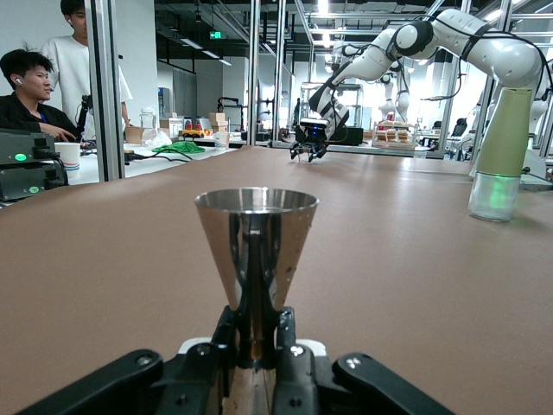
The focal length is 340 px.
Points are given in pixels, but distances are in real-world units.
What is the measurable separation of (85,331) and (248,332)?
18.5cm

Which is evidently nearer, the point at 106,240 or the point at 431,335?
the point at 431,335

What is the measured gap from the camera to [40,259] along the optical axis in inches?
14.15

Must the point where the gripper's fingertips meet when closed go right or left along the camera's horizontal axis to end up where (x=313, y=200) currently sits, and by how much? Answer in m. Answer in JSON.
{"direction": "right", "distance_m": 0.023}

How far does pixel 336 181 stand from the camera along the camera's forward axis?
930 mm

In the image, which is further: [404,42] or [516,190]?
[404,42]

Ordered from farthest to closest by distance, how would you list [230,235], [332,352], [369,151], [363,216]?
[369,151] → [363,216] → [332,352] → [230,235]

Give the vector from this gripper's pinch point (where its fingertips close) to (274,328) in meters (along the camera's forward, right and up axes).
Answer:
(-0.033, 0.008, 0.016)

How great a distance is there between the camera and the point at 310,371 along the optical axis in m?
0.10

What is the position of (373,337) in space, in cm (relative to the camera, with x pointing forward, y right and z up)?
(25.9, 7.3, -9.8)

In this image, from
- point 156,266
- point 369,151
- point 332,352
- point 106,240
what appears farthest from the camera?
point 369,151

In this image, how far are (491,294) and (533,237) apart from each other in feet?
0.87

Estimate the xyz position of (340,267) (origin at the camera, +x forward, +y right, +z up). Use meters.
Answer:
(0.383, 0.069, -0.064)

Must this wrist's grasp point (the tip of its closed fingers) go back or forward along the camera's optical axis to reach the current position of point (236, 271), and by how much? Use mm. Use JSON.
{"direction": "back", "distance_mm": 50}

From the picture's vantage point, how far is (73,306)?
278 mm

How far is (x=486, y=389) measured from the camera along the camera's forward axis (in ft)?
0.70

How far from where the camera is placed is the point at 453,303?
31.5 cm

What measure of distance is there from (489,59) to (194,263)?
1.04 metres

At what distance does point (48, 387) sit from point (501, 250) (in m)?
0.52

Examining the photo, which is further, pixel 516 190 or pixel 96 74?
pixel 96 74

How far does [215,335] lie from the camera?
13.2 cm

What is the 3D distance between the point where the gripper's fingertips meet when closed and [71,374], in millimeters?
132

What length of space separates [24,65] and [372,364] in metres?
2.23

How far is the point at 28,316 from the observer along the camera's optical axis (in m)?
0.26

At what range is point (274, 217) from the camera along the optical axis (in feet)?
0.35

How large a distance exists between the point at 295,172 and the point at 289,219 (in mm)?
957

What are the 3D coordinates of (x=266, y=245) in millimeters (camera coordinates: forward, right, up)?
(109, -4, -11)
